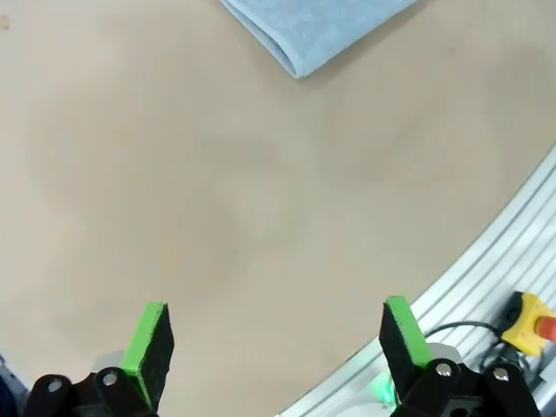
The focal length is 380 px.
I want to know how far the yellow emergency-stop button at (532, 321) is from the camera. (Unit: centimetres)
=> The depth is 45.6 centimetres.
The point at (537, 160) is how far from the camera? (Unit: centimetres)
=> Maybe 34.6 centimetres.
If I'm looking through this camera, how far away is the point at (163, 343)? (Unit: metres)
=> I'd estimate 0.126 metres.
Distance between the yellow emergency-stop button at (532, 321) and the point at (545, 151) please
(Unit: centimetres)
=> Somewhere around 26.8 centimetres.
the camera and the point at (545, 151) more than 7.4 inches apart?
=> Yes
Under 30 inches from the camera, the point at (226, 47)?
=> Yes
